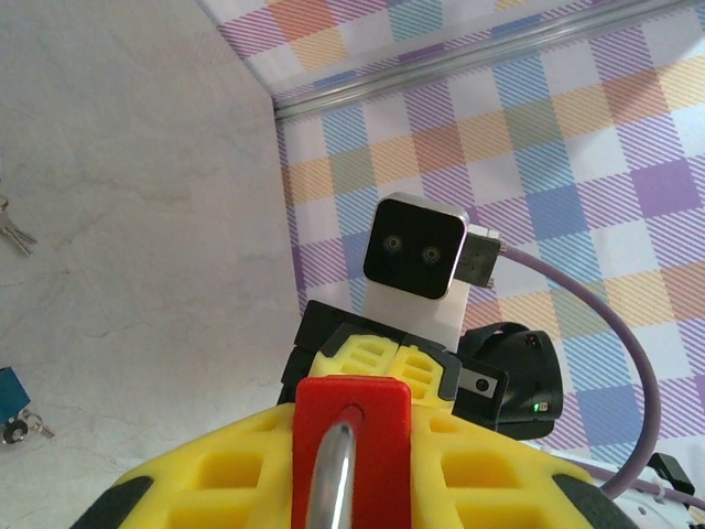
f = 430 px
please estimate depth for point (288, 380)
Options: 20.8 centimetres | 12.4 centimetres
20.8 centimetres
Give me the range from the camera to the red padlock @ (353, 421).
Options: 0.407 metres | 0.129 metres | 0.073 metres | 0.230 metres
0.073 metres
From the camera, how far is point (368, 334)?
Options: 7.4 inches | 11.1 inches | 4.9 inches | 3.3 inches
7.4 inches
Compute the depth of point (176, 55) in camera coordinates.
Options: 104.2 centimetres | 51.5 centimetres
51.5 centimetres
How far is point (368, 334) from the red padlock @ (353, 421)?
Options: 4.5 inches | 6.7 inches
4.5 inches
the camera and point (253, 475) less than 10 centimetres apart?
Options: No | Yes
Yes
